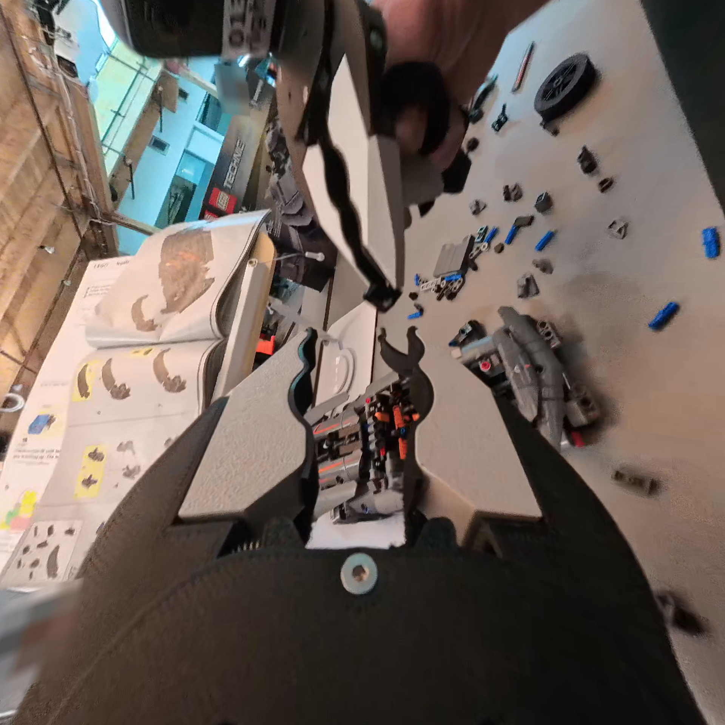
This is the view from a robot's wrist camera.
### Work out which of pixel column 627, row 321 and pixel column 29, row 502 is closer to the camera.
The closer one is pixel column 627, row 321.

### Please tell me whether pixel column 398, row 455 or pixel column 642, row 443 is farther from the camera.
pixel column 398, row 455

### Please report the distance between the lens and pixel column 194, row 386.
Around 32.2 centimeters.

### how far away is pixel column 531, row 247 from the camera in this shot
Depth: 25.6 centimeters.

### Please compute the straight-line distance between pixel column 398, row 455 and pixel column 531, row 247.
The distance is about 21.3 centimeters.

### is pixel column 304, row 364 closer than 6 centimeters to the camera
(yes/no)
no

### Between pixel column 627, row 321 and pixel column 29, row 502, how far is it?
60.2 centimeters or so.

